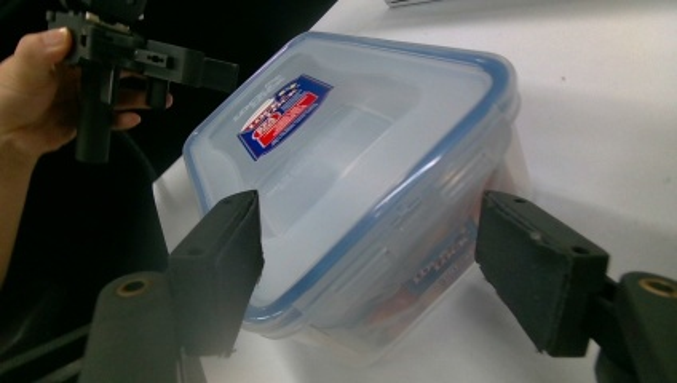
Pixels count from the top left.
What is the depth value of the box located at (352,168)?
12.8 cm
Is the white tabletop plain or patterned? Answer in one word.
Plain
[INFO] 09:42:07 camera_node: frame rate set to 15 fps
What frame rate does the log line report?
15 fps
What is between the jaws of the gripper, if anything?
A clear plastic container
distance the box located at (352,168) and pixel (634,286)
8.6 cm
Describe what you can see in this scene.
A clear plastic container with a blue-edged lid sits tilted in view on a white surface, with a dark gripper jaw on either side of it. At the upper left, a person's hand holds a black handheld device against a dark background.
